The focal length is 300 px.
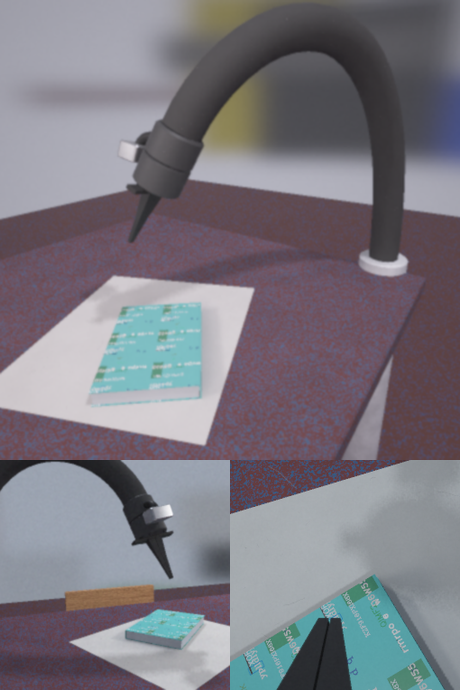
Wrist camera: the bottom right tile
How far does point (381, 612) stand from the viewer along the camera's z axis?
0.221m

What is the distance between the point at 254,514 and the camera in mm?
277

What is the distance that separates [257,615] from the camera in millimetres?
262

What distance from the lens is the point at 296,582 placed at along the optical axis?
0.259m

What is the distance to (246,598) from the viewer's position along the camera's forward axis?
0.874 feet

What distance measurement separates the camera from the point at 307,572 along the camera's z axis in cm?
25.8

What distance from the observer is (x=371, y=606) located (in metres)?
0.223
